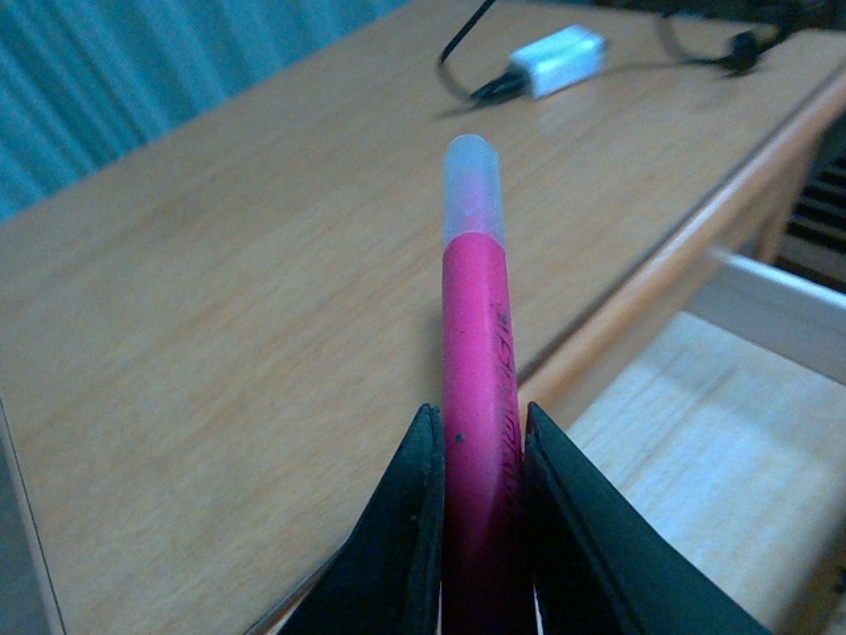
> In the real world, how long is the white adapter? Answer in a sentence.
Based on the photo, the length of the white adapter is estimated at 5.2 centimetres.
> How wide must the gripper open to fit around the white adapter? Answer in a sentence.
To grasp the white adapter, the gripper must open about 3.2 centimetres.
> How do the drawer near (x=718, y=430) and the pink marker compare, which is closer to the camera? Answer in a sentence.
Out of the drawer near (x=718, y=430) and the pink marker, closest to the camera is the pink marker.
